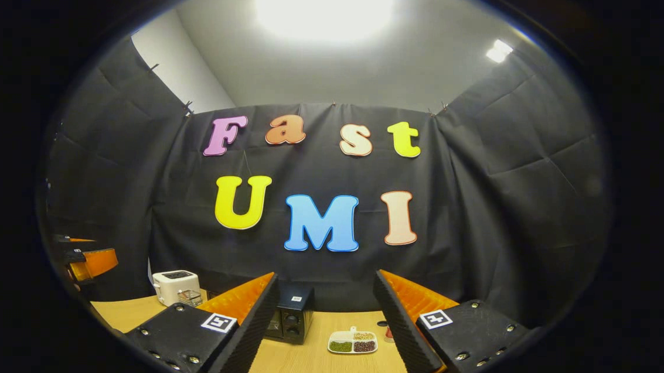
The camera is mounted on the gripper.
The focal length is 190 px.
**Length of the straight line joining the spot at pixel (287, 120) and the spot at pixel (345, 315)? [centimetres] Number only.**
121.4

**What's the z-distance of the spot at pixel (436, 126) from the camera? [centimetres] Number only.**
114.7

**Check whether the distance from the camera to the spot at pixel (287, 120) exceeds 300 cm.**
no

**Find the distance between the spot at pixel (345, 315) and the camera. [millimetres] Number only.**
615

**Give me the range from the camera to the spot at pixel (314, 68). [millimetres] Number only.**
1872

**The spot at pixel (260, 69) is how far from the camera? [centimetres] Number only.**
183.3

